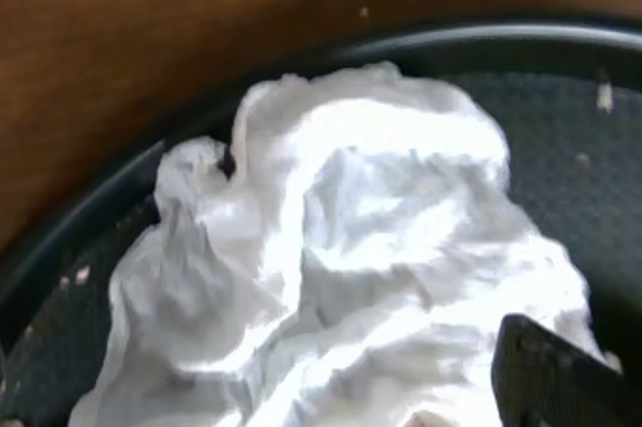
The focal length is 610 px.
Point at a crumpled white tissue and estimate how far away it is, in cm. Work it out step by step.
Position in the image: (337, 247)
Edge pixels: (115, 268), (575, 268)
Size in pixels = 575 - 115 = 460 px
Physical size ≈ 11.6 cm
Depth = focal length · physical size / size in pixels = 610 · 11.6 / 460 = 15.4 cm
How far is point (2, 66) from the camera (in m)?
0.18
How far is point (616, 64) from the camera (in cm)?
17.4
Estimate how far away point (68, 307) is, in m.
0.18
